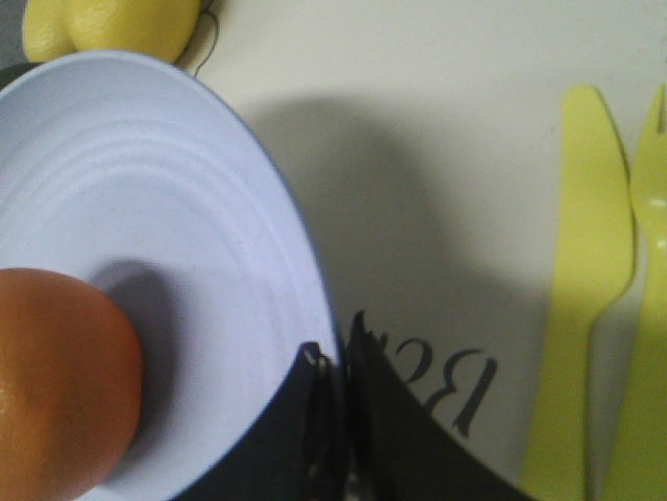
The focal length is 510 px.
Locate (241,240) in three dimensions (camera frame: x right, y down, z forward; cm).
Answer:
(-2.7, 0.1, 15.3)

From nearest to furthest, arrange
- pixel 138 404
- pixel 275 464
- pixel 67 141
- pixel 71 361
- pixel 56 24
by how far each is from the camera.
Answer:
pixel 275 464
pixel 71 361
pixel 138 404
pixel 67 141
pixel 56 24

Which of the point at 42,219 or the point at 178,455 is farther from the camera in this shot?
the point at 42,219

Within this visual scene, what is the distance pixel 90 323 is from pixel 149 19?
0.590 ft

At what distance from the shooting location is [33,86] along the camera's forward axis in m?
0.177

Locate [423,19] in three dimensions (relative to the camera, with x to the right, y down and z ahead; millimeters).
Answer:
(41, -95, 224)

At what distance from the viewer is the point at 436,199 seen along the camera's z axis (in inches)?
7.75

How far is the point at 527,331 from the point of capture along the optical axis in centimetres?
16.7

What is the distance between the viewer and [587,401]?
151mm

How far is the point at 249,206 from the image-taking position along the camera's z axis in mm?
149

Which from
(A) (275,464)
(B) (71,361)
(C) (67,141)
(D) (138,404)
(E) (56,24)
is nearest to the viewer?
(A) (275,464)

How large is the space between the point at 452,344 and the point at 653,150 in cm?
8.7

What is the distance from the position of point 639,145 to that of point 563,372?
2.90 inches

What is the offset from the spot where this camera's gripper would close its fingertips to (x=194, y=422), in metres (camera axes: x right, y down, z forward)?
(-0.044, 0.024, 0.040)

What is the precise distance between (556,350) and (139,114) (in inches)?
6.01

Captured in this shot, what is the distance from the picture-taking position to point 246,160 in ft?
0.472

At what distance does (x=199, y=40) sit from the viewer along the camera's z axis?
30.0 cm

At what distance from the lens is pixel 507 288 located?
0.572 ft

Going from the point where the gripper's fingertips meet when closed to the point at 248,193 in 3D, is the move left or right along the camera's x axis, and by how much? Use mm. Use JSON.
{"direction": "left", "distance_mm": 27}

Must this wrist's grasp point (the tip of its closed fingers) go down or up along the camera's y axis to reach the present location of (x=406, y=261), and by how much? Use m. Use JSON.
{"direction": "up", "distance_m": 0.023}

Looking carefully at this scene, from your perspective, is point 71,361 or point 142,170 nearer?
point 71,361

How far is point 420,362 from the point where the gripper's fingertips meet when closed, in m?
0.073

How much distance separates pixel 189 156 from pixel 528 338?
0.124 meters

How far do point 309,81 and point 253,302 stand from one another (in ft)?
0.448

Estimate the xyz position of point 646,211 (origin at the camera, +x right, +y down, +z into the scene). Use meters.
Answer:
(0.094, -0.008, 0.155)

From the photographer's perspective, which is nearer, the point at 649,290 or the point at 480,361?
the point at 649,290

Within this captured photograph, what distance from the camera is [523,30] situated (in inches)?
7.81
